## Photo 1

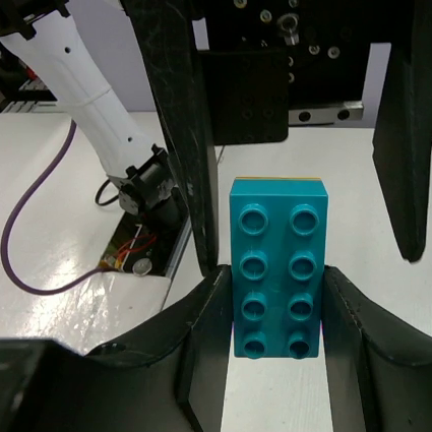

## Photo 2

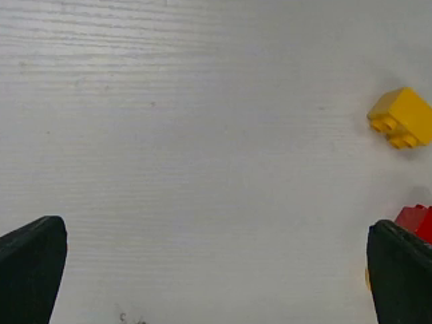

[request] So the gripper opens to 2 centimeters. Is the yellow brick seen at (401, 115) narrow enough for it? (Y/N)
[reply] N
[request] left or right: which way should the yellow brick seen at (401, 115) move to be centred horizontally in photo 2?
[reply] Left
